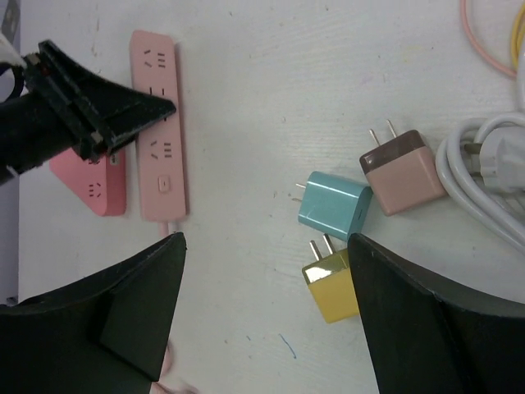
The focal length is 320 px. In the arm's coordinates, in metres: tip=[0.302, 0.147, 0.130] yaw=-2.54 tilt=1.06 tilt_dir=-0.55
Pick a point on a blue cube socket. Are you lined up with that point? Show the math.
Blue cube socket: pixel (336, 201)
Going straight down, the gripper lands at: (344, 233)
Offset right in the picture ≈ -0.006 m
Offset up in the picture ≈ 0.022 m
Picture right, in the arm's axes = (cos(yaw), sin(yaw)) = (cos(-2.54), sin(-2.54)) = (-0.824, -0.566)
Picture up, in the arm's axes = (-sin(yaw), cos(yaw)) = (0.566, -0.824)
Move = offset right * picture right + offset up * picture up = -0.006 * (-0.824, -0.566) + 0.022 * (0.566, -0.824) = (0.017, -0.015) m
Goal = tip + move = (0.302, 0.147) + (0.017, -0.015) = (0.319, 0.132) m
Length of the move = sqrt(0.017^2 + (-0.015)^2) = 0.023 m
Lined up (within 0.02 m)? 0.023 >= 0.02, so no
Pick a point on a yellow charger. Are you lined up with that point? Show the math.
Yellow charger: pixel (326, 277)
Going straight down, the gripper lands at: (344, 233)
Offset right in the picture ≈ -0.015 m
Offset up in the picture ≈ -0.032 m
Picture right, in the arm's axes = (cos(yaw), sin(yaw)) = (cos(-2.54), sin(-2.54)) = (-0.824, -0.566)
Picture up, in the arm's axes = (-sin(yaw), cos(yaw)) = (0.566, -0.824)
Move = offset right * picture right + offset up * picture up = -0.015 * (-0.824, -0.566) + (-0.032) * (0.566, -0.824) = (-0.006, 0.035) m
Goal = tip + move = (0.302, 0.147) + (-0.006, 0.035) = (0.296, 0.182) m
Length of the move = sqrt((-0.006)^2 + 0.035^2) = 0.036 m
Lined up (within 0.02 m)? 0.036 >= 0.02, so no
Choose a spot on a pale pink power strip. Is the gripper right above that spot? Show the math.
Pale pink power strip: pixel (152, 51)
Going straight down, the gripper lands at: (344, 233)
Offset right in the picture ≈ -0.208 m
Offset up in the picture ≈ 0.189 m
Picture right, in the arm's axes = (cos(yaw), sin(yaw)) = (cos(-2.54), sin(-2.54)) = (-0.824, -0.566)
Picture up, in the arm's axes = (-sin(yaw), cos(yaw)) = (0.566, -0.824)
Move = offset right * picture right + offset up * picture up = -0.208 * (-0.824, -0.566) + 0.189 * (0.566, -0.824) = (0.278, -0.038) m
Goal = tip + move = (0.302, 0.147) + (0.278, -0.038) = (0.580, 0.109) m
Length of the move = sqrt(0.278^2 + (-0.038)^2) = 0.281 m
Lined up (within 0.02 m)? 0.281 >= 0.02, so no
